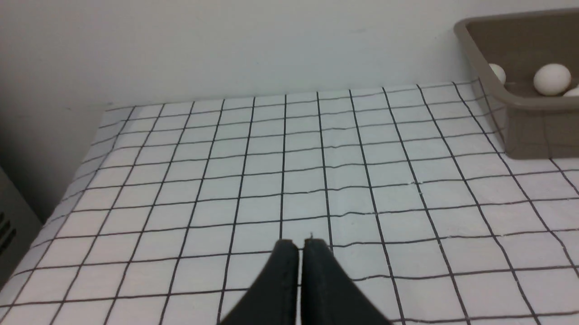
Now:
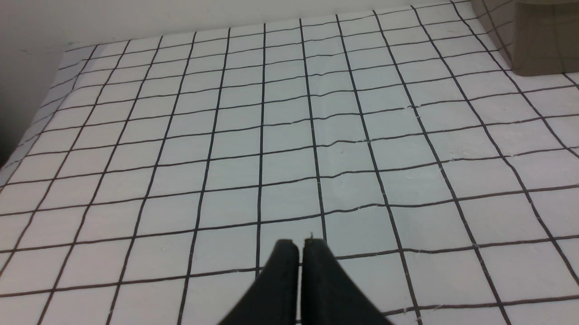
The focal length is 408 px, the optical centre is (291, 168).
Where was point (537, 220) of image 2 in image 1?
[521, 297]
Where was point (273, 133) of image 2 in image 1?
[292, 202]
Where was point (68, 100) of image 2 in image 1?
[109, 159]
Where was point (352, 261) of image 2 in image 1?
out of view
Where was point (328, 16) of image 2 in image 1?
[342, 90]
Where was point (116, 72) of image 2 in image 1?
[152, 134]
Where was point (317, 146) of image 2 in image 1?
[331, 216]
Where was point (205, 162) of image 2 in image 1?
[232, 226]
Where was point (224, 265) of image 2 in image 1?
hidden
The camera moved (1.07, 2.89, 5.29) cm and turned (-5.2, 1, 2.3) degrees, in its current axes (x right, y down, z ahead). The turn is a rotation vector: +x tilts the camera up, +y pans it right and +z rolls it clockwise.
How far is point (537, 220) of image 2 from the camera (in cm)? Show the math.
Match in image 1: (521, 297)
Lens distortion: small
Without the rotation = (521, 297) rotated by (5.2, -1, -2.3) degrees = (511, 247)
Shift in y = 247 - 220 = 27 px
Pixels from centre = 247 - 168 = 79 px
Depth = (focal length * move down - pixels from centre * move ahead) / shift = (408 * 2.89 - 79 * 5.29) / 27 = (1179.12 - 417.91) / 27 = 761.21 / 27 = 28.2 cm
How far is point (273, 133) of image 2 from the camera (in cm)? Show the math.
Match in image 1: (292, 202)
Lens distortion: small
Without the rotation = (292, 202) rotated by (5.2, -1, -2.3) degrees = (286, 165)
Shift in y = 165 - 133 = 32 px
Pixels from centre = 165 - 168 = -3 px
Depth = (focal length * move down - pixels from centre * move ahead) / shift = (408 * 2.89 - (-3) * 5.29) / 32 = (1179.12 - (-15.87)) / 32 = 1194.99 / 32 = 37.3 cm
